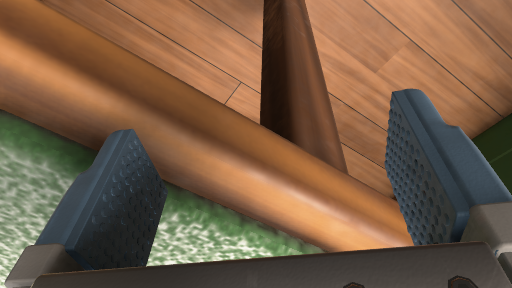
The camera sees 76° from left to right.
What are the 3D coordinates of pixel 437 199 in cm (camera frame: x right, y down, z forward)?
(4.5, 1.4, 8.2)

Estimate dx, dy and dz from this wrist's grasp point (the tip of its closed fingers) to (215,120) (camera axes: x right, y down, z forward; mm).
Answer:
(-26, -15, 54)

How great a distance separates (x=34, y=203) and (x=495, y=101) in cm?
124.8

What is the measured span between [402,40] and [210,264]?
3.282 ft

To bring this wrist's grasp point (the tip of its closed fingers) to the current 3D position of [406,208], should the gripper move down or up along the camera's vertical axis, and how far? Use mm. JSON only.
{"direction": "down", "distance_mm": 20}

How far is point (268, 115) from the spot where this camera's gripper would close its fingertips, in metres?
0.260

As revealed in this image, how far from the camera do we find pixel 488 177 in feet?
0.256

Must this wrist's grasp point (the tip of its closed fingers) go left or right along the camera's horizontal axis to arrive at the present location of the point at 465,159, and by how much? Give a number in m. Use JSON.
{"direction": "right", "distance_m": 0.050}

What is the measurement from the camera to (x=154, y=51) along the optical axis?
96.2 cm

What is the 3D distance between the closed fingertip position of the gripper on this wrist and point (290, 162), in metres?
0.075

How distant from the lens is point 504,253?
0.214 ft

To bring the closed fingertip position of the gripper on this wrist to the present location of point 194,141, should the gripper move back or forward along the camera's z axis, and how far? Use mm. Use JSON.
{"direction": "forward", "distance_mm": 37}

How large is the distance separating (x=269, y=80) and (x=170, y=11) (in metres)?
0.572

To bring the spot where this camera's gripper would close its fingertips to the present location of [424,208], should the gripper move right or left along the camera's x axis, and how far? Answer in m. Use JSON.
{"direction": "right", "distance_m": 0.045}

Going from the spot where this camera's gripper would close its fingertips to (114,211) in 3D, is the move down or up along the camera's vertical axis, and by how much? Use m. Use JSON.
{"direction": "down", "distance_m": 0.021}

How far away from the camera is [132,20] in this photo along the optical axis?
0.903 metres

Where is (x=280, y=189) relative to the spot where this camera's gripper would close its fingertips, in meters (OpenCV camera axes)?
(0.011, 0.025, 0.057)

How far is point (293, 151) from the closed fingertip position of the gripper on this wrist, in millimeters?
85

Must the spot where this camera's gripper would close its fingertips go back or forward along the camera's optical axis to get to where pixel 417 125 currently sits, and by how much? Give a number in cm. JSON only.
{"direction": "back", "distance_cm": 3.4}

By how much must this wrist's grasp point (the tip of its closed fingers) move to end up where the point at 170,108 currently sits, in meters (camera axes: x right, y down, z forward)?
(-0.047, -0.020, 0.038)
